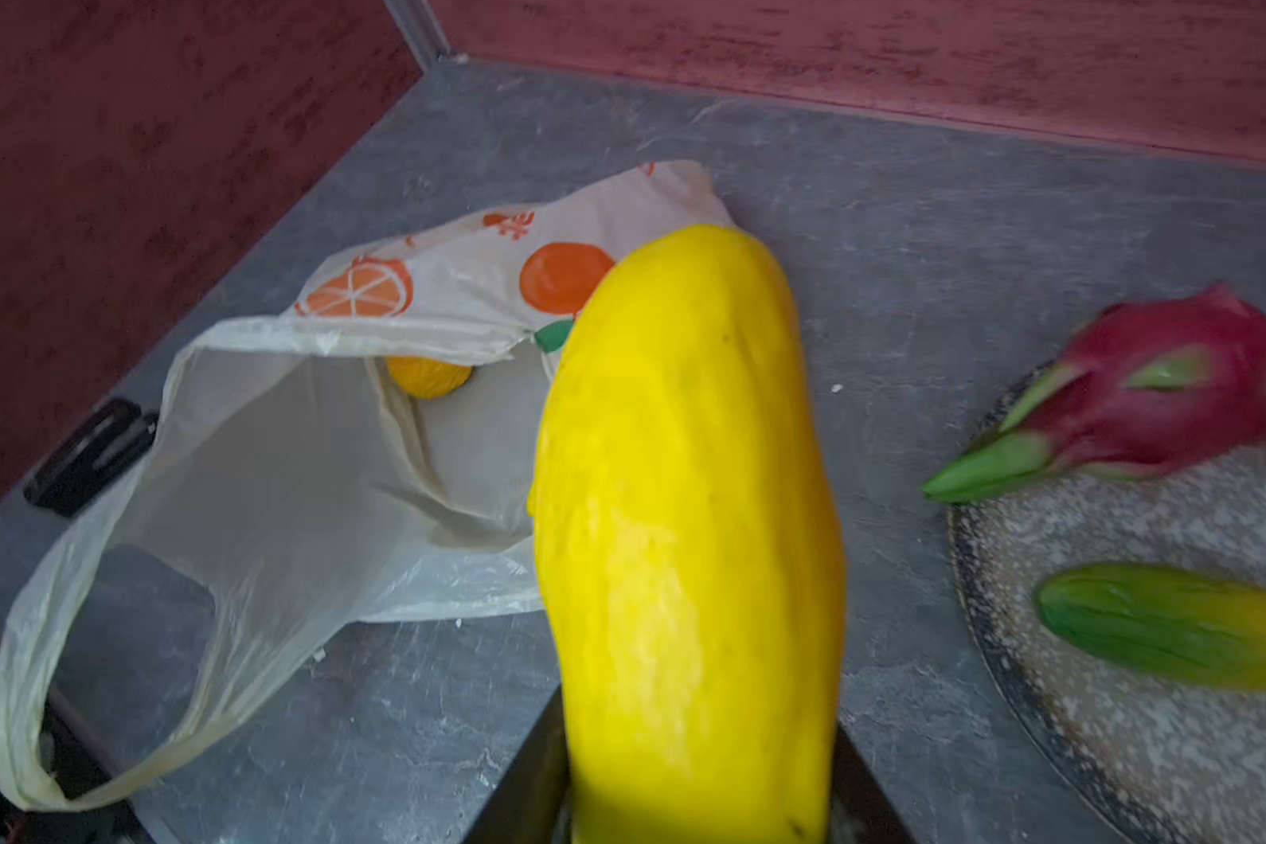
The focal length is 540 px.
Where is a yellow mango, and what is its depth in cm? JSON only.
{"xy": [689, 558], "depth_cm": 7.0}
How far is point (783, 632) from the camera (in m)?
0.07
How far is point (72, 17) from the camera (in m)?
0.48
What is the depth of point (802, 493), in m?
0.08
